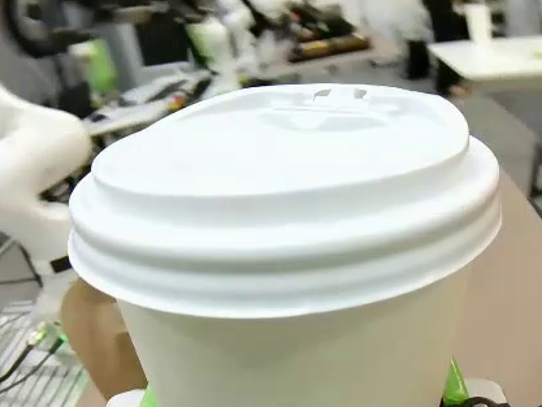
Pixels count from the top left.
What's the camera's distance to point 294,70? Answer in inches. Answer in JSON.
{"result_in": 76.7}
Find the real distance, not the image one, between point 527,364 and point 77,362. Answer in inches. Answer in JSON.
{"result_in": 28.2}
Could you estimate how far point 332,291 is from the camera? Answer in inches. Answer in JSON.
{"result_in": 2.4}
